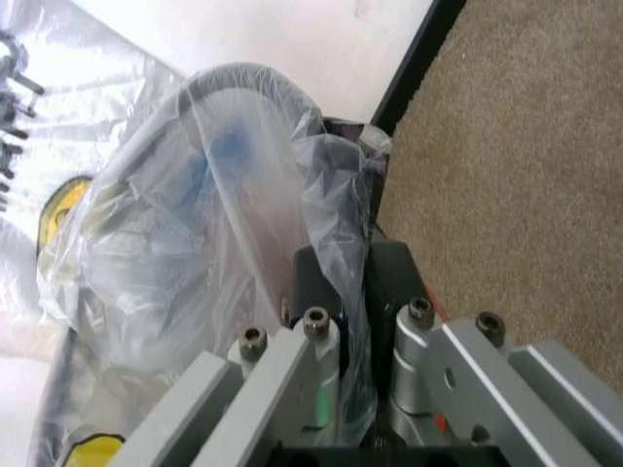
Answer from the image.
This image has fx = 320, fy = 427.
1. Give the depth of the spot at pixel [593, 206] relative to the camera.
321 mm
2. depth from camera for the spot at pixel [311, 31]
394 mm
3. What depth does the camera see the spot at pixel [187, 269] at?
183 mm
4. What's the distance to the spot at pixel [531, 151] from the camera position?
372 mm
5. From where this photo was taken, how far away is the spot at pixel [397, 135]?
512 mm
